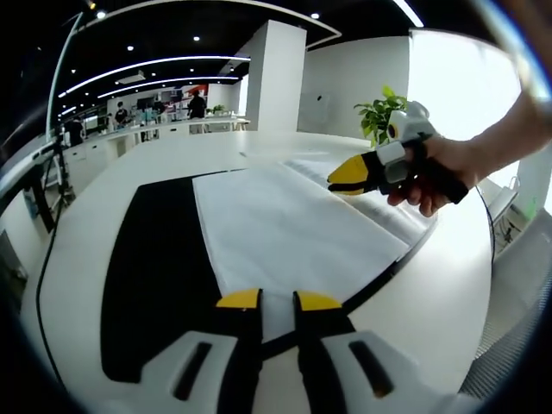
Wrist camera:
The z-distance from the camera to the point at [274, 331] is 10 cm.
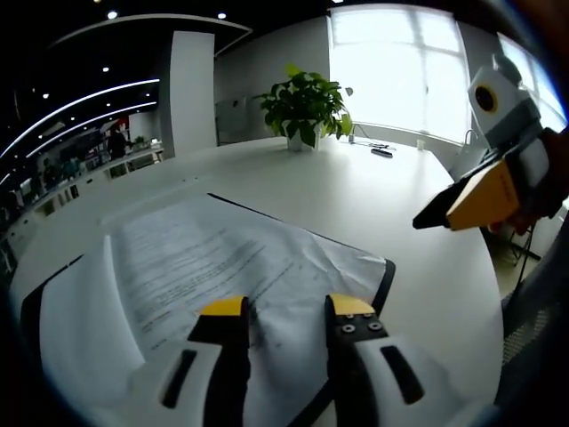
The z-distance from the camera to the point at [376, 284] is 13 cm.
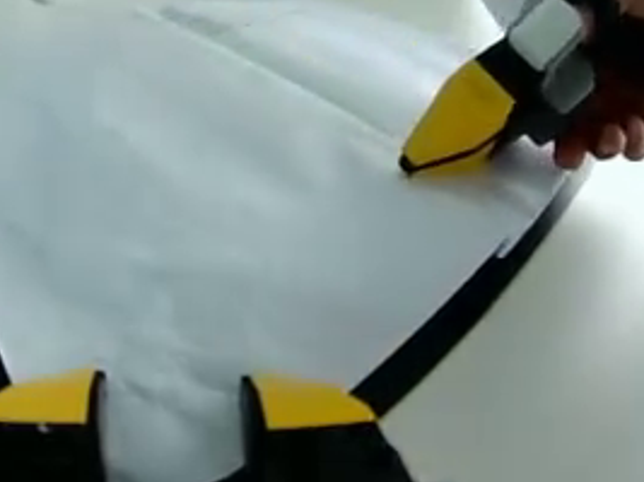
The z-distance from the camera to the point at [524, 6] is 24 cm.
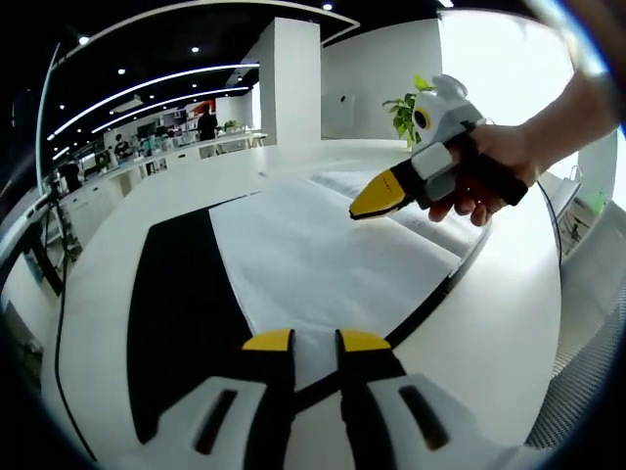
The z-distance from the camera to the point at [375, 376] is 6 cm.
